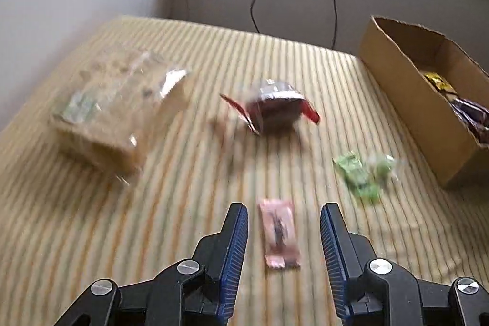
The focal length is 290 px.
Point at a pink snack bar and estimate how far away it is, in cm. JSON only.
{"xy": [279, 239], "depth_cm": 17.7}
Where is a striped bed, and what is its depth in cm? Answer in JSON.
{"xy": [147, 248], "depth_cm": 15.2}
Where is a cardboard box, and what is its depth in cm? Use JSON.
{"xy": [409, 85], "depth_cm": 29.8}
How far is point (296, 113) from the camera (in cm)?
25.1
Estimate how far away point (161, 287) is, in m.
0.068
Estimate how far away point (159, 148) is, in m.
0.208
